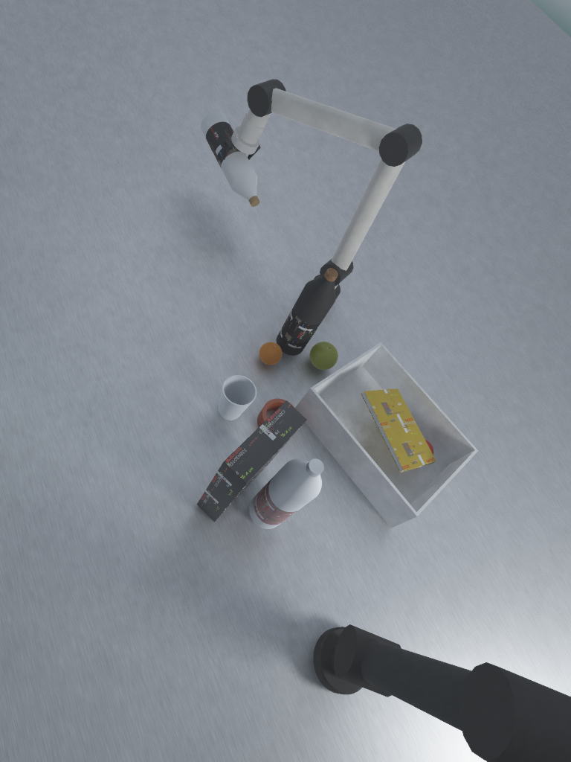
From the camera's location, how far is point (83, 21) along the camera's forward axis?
184.2 cm

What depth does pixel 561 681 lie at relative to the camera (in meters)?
1.131

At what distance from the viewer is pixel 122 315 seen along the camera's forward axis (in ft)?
4.042

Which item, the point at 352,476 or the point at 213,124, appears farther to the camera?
the point at 213,124

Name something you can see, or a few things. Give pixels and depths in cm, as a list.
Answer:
- box [250,460]: 83.9 cm
- bottle [308,313]: 119.6 cm

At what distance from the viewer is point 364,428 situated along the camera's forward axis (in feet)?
4.292

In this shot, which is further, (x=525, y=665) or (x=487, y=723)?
(x=525, y=665)

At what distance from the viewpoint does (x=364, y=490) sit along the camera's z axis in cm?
119.5

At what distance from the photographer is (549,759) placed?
0.475 m

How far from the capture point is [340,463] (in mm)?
1223

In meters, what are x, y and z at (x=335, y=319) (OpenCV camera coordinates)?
(0.163, -0.199, 1.487)

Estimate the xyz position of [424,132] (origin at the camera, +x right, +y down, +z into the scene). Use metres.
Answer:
(0.717, -1.278, 2.360)

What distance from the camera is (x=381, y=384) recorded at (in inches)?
55.10

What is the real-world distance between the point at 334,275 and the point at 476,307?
893 mm

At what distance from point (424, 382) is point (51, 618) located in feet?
3.837

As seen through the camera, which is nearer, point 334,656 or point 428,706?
point 428,706

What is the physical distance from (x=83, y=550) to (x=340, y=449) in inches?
24.90

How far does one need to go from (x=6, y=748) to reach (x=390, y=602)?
30.95 inches
